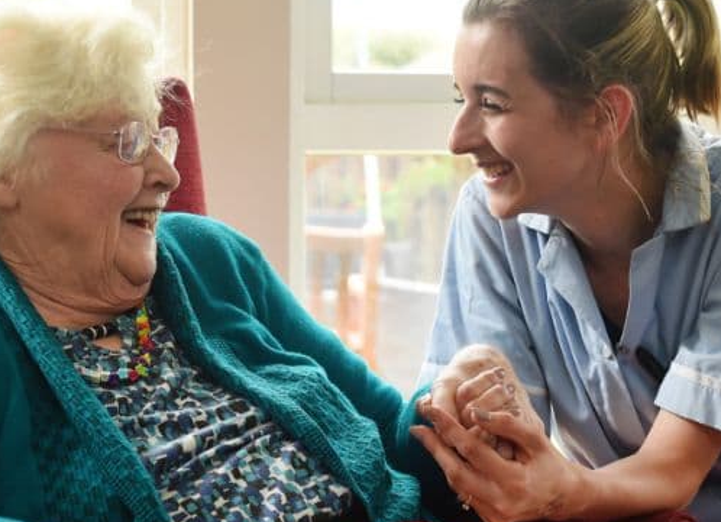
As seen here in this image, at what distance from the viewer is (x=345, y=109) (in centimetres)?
253

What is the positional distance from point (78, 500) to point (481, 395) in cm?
49

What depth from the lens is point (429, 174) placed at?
266 cm

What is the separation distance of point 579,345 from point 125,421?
652 mm

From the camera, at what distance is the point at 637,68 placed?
1856mm

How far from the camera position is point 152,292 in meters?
1.75

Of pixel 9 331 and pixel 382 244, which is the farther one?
pixel 382 244

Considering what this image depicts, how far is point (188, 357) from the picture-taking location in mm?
1715

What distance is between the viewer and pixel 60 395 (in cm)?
151

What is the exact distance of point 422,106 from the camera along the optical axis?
100 inches

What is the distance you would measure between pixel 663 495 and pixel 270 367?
0.48 meters

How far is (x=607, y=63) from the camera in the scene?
183 centimetres

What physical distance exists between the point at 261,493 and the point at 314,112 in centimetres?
106

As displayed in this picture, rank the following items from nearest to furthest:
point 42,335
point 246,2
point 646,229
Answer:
point 42,335 → point 646,229 → point 246,2

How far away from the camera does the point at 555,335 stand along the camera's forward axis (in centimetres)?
197

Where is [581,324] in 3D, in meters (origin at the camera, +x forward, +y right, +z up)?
(1.92, 0.28, -0.08)

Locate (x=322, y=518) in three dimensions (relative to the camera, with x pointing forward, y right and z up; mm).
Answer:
(1617, -42, -282)

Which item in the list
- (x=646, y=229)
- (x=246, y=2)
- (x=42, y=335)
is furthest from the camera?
(x=246, y=2)

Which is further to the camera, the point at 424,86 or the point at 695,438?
the point at 424,86

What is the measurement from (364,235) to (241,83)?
1.35ft

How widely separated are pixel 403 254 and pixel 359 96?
319mm

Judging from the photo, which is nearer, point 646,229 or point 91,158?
point 91,158

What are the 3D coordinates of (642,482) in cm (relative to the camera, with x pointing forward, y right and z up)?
(171, 33, -25)
